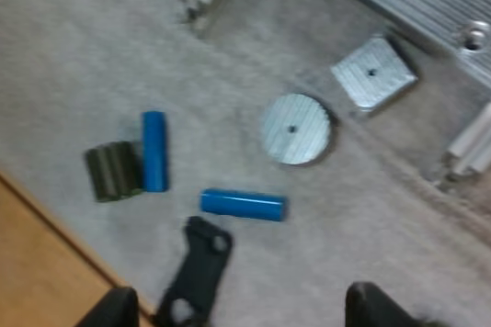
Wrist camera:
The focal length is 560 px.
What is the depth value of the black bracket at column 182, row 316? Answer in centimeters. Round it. That's 44 cm.
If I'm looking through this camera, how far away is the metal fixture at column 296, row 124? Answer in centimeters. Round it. About 38 cm from the camera.
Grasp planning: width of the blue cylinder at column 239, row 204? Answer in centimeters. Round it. I'd estimate 2 cm.
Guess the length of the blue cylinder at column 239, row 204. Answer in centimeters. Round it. Best guess, 7 cm.
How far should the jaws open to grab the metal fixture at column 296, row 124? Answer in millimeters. I'd estimate 49 mm.
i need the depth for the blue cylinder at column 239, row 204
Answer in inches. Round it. Looks like 16 in.
